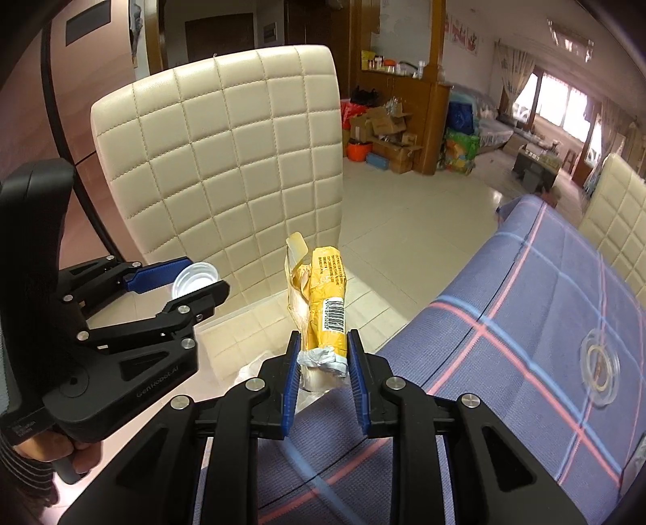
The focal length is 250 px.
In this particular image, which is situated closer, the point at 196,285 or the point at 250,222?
the point at 196,285

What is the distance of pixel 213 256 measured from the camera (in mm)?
395

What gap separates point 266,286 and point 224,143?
1.042 ft

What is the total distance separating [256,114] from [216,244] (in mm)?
219

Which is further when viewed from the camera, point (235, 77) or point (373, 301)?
point (373, 301)

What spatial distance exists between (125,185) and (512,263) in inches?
18.75

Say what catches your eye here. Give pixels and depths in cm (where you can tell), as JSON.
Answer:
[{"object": "yellow snack wrapper", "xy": [325, 299], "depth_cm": 12.3}, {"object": "blue plaid cloth", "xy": [545, 323]}, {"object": "clear round lid", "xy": [600, 360]}]

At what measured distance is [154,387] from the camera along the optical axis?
79mm

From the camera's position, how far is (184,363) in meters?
0.095

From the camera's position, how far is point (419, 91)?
1.482 meters

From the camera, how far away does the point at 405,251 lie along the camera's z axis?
4.333 ft

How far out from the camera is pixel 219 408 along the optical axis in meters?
0.067

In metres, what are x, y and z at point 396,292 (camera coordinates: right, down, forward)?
(0.349, 0.084, 1.143)

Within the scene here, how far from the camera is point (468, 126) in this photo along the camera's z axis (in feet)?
5.896

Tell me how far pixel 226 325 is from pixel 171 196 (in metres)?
0.316

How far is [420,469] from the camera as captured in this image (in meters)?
0.040

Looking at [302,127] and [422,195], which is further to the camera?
[422,195]

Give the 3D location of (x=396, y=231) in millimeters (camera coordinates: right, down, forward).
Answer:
(442, -260, 1434)
